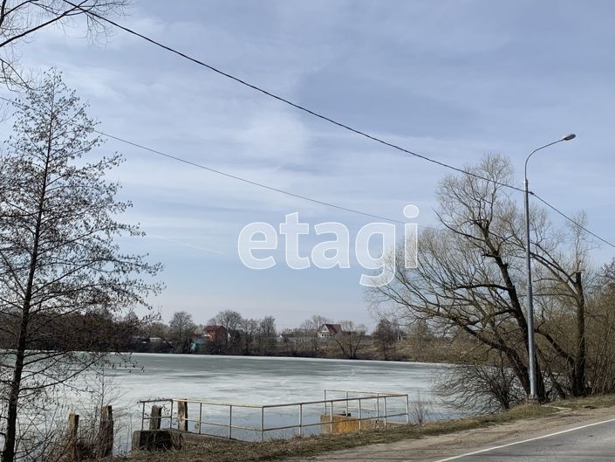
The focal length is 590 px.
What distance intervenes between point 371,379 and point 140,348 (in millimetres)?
53111

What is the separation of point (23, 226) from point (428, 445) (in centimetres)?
886

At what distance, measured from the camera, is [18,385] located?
11058mm

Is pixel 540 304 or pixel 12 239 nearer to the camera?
pixel 12 239

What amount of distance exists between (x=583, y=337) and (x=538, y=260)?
4.08 meters

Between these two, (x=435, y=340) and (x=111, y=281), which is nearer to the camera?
(x=111, y=281)

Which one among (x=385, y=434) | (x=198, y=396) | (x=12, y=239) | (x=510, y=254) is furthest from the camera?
(x=198, y=396)

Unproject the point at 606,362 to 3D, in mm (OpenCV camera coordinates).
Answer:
(15580, 6858, 30231)

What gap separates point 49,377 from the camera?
11.5 metres

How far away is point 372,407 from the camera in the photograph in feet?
119

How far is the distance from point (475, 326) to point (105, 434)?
780 inches

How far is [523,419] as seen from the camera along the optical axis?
53.6ft

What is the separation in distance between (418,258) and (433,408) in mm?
9956

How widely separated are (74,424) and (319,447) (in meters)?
5.56

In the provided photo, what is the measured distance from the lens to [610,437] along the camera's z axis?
477 inches

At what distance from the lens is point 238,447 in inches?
457

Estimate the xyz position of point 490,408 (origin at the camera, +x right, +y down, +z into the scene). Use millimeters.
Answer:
(9492, 9168, 30267)

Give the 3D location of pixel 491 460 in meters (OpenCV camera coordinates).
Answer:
(3.03, 3.78, 9.62)

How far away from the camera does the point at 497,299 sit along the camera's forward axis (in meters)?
27.6

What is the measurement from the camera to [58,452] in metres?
12.3

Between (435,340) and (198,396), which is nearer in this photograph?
(435,340)

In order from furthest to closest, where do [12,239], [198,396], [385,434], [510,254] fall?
[198,396]
[510,254]
[385,434]
[12,239]

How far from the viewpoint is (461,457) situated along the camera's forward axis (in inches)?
400
